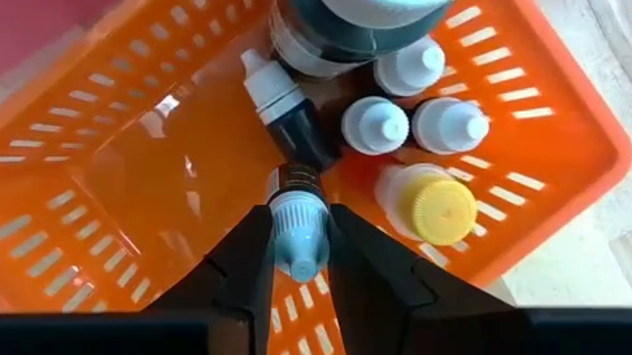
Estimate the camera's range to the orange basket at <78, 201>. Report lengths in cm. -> Roughly 15.1 cm from the viewpoint.
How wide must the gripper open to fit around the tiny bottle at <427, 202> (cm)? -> About 2.5 cm across.
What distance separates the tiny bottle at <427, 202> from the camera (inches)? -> Its depth is about 3.9 in.
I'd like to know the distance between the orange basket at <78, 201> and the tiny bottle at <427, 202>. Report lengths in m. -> I get 0.117 m.
